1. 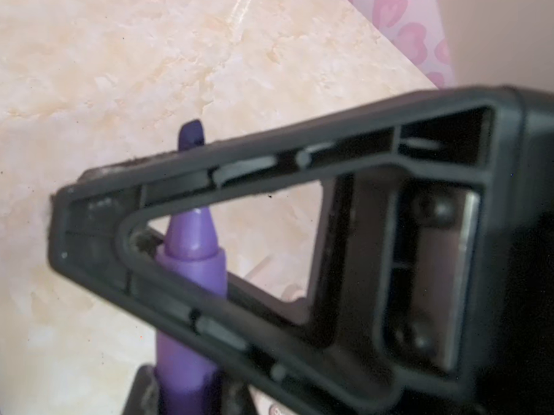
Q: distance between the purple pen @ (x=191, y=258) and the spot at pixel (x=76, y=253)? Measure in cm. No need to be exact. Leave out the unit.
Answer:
2
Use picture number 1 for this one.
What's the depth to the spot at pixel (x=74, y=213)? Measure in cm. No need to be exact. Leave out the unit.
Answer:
7
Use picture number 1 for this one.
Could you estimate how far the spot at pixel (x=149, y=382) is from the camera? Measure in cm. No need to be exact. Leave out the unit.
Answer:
8
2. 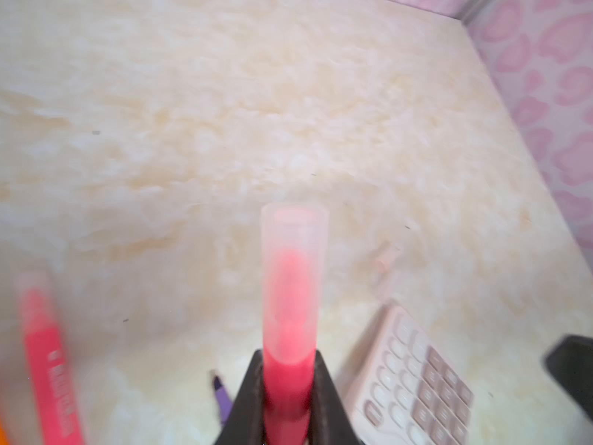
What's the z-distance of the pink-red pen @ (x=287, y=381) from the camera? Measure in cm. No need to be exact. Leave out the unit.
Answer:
7
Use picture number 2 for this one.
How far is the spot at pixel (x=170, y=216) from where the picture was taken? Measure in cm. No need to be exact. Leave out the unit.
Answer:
20
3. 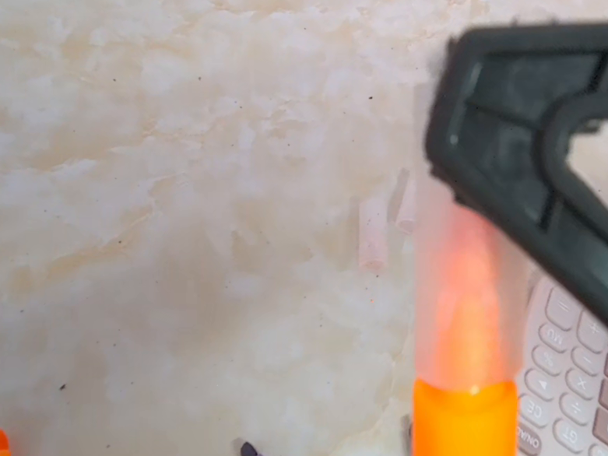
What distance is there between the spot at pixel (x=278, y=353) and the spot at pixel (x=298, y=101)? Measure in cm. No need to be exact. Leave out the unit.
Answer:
14
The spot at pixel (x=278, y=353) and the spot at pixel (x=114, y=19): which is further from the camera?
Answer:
spot at pixel (x=114, y=19)
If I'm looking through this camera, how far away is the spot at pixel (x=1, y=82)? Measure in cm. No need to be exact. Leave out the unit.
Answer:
30
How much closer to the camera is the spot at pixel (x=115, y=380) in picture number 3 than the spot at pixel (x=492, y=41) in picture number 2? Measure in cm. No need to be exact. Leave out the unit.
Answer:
31
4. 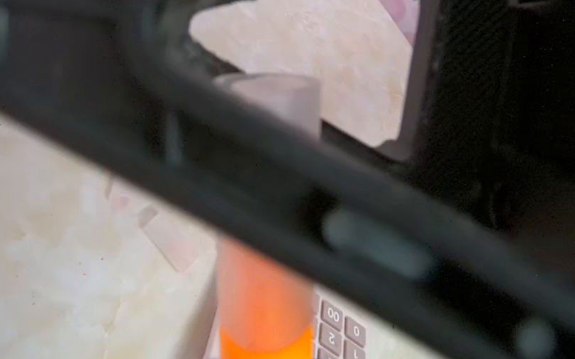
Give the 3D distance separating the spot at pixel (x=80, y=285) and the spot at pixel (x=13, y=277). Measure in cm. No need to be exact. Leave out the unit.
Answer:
3
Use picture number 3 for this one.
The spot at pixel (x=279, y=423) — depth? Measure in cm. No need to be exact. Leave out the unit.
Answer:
25
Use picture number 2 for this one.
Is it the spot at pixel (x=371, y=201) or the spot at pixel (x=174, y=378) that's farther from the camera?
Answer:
spot at pixel (x=371, y=201)
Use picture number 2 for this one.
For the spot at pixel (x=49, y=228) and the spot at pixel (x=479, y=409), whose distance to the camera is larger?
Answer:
spot at pixel (x=479, y=409)
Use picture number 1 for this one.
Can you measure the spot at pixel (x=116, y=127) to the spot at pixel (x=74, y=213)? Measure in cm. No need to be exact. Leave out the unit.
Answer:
29
